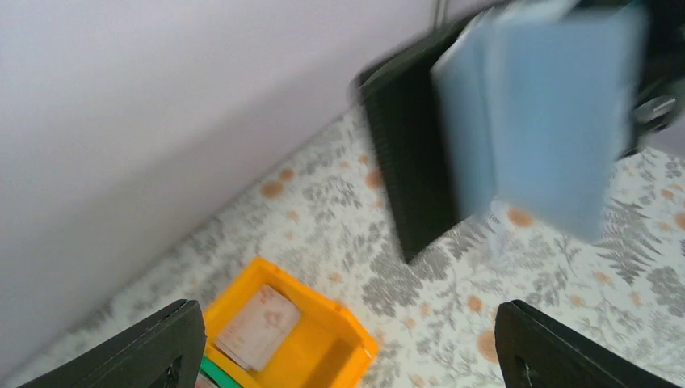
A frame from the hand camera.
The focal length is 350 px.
**Question:** Which would the camera see as farther away: the point at column 270, row 280 or the point at column 108, row 82? Tell me briefly.
**Answer:** I think the point at column 270, row 280.

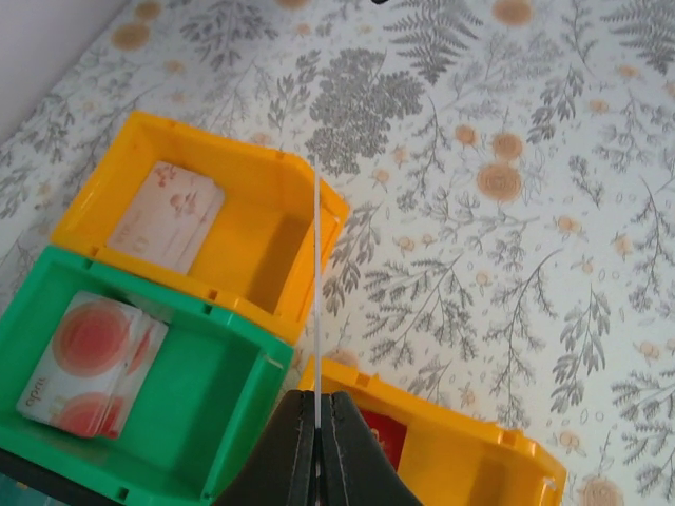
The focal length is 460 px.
**Question:** Which would the camera see as farther away: the point at column 464, row 120 or the point at column 66, row 436? Tell me briefly.
**Answer:** I think the point at column 464, row 120.

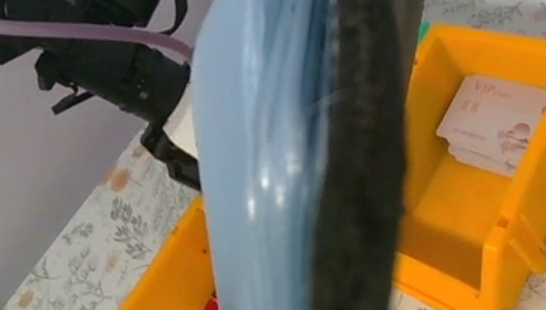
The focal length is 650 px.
**Question:** Which would the camera see as farther away: the point at column 146, row 136 or the point at column 445, row 202? Tell me briefly.
**Answer:** I think the point at column 146, row 136.

